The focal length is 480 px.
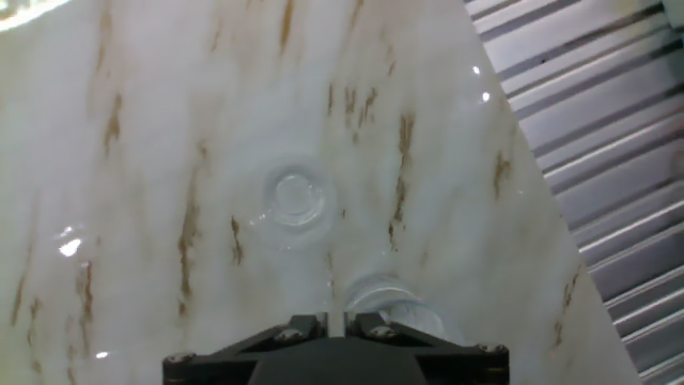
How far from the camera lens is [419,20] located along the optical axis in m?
0.444

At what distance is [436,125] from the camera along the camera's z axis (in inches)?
17.70

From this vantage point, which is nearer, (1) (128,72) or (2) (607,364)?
(1) (128,72)

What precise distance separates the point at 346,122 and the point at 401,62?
0.244ft

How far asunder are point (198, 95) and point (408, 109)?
0.192m

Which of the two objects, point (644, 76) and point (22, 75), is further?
point (644, 76)

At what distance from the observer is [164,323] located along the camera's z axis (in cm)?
44.5

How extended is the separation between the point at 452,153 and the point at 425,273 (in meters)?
0.115

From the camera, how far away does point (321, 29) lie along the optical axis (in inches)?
17.32

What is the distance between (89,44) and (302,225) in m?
0.248

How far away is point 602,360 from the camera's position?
1.529ft

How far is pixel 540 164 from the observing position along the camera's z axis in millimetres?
458

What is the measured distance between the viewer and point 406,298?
44.9cm

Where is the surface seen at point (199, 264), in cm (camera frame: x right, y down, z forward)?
(-13.4, 7.0, 44.4)

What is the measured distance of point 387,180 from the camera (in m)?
0.450

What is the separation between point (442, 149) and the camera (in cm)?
45.1

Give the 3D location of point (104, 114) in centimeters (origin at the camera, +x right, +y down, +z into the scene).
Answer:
(-21.5, -6.5, 43.3)

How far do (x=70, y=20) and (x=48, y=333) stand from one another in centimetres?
28.1

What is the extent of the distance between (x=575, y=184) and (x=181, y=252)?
1.228ft

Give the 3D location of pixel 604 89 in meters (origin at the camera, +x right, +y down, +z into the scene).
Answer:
(0.245, -0.093, 0.458)

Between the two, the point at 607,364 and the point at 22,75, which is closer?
the point at 22,75
